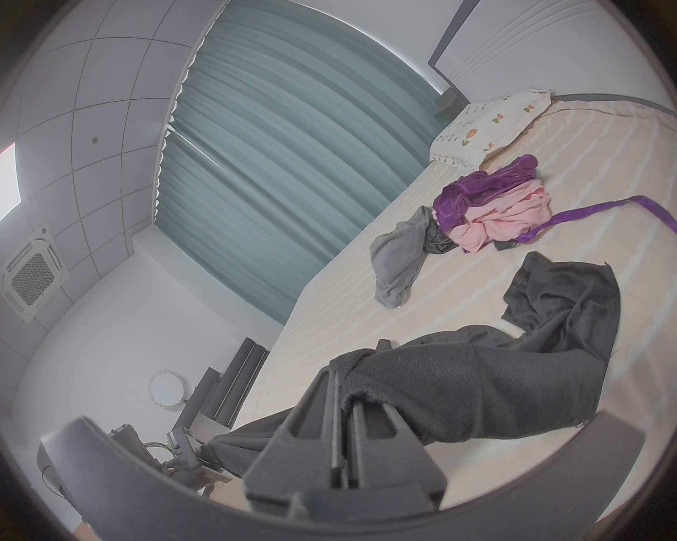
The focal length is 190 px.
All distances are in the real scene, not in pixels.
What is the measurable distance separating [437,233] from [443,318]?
241 millimetres

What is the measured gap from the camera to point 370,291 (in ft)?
2.12

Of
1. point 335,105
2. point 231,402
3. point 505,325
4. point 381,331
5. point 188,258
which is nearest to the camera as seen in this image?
point 505,325

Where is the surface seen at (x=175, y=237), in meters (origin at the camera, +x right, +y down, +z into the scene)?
(-2.514, -0.514, 2.311)

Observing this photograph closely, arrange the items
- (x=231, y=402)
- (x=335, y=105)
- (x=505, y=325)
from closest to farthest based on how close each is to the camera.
(x=505, y=325)
(x=335, y=105)
(x=231, y=402)

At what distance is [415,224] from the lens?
0.50m

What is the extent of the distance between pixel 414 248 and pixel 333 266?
3.004 ft

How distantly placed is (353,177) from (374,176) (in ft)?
0.55

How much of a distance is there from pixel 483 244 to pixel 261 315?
9.712ft

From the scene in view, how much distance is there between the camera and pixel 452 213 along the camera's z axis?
36.0cm

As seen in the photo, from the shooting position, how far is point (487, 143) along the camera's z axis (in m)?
0.43

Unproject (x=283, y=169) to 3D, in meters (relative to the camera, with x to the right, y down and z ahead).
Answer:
(-0.494, -0.899, 1.513)

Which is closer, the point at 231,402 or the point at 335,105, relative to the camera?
the point at 335,105

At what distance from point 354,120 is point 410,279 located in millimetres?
1375

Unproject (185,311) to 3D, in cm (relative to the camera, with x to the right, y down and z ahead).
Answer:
(-228.7, 61.9, 230.1)

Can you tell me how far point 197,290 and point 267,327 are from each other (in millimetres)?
1189

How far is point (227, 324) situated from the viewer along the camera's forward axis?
237.2 cm

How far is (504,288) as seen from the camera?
24.5cm

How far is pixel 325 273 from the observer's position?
4.691 feet

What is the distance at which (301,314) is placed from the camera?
47.52 inches

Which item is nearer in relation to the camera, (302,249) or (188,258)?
(302,249)

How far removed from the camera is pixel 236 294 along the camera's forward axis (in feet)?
8.83

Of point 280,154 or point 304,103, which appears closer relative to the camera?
point 304,103
